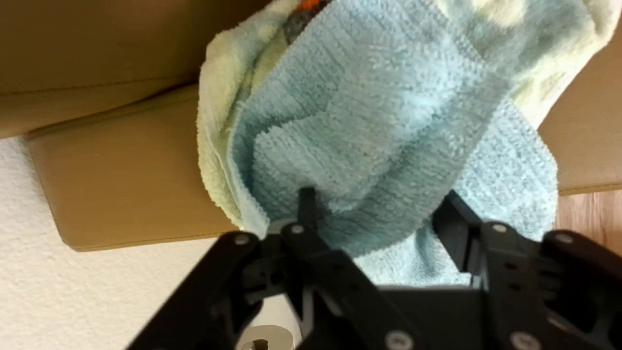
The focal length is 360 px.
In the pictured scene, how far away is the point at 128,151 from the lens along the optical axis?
241 millimetres

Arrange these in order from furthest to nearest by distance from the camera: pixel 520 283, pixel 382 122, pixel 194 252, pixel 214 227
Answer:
pixel 194 252
pixel 214 227
pixel 382 122
pixel 520 283

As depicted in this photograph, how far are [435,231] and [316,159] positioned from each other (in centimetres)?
6.6

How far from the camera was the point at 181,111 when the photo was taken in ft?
0.741

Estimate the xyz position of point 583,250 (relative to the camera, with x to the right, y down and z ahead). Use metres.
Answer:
(0.084, 0.023, 0.111)

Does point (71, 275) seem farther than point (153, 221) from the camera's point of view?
Yes

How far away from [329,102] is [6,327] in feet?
1.039

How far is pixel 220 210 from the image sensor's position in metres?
0.237

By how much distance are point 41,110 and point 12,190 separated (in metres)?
0.174

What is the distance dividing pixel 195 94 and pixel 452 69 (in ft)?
0.502

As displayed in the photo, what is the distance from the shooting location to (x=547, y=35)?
166 millimetres

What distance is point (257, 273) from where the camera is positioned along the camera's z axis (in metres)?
0.114

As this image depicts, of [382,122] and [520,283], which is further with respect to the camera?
[382,122]

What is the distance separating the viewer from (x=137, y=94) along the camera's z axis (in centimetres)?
21.2

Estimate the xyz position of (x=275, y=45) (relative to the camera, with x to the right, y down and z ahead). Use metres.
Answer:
(-0.021, -0.073, 0.200)

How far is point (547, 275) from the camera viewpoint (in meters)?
0.115

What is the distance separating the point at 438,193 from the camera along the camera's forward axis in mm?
145

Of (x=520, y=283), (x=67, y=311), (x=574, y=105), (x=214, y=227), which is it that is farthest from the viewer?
(x=67, y=311)

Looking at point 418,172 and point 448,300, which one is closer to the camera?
point 448,300

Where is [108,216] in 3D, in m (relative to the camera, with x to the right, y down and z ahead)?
(-0.148, 0.030, 0.258)

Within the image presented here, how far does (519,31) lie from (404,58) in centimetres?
7.1

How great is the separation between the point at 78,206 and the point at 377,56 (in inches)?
9.51

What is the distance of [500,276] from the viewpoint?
9.3 centimetres
